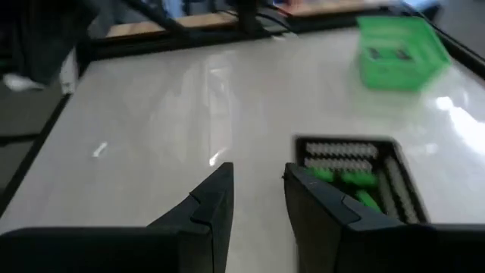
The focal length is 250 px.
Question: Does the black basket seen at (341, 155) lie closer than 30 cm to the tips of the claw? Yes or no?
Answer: Yes

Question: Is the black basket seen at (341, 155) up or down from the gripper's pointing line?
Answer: Down

